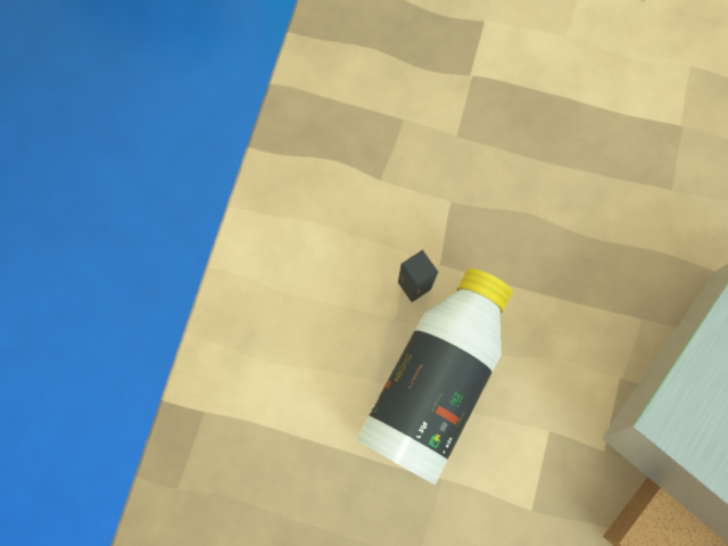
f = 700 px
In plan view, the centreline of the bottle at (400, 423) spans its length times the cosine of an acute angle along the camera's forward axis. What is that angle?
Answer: approximately 31 deg
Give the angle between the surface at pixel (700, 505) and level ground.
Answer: approximately 77 deg
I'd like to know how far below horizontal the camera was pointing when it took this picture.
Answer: approximately 77 deg
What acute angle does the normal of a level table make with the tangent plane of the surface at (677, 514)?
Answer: approximately 90 deg
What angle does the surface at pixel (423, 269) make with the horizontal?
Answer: approximately 0 deg
